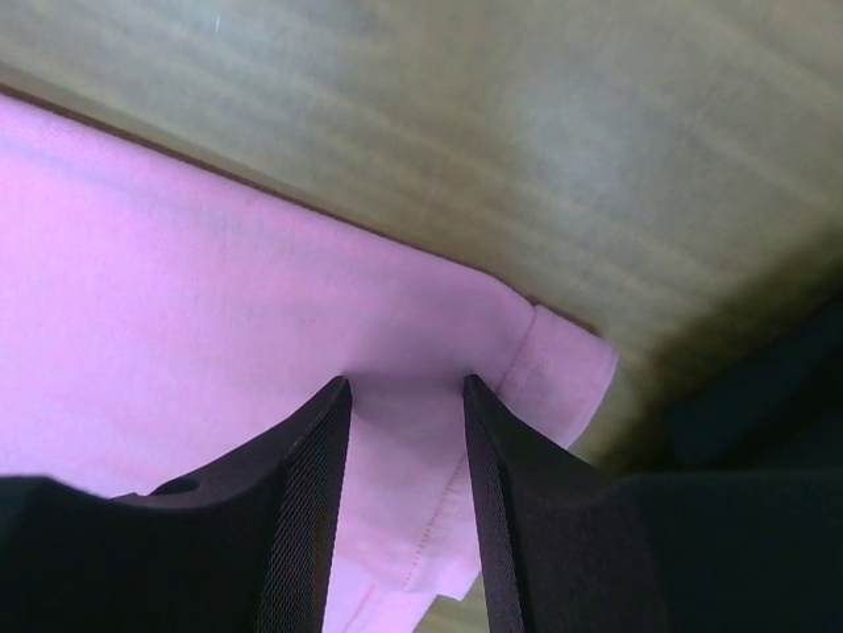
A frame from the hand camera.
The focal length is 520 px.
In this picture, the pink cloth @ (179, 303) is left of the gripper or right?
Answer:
Left
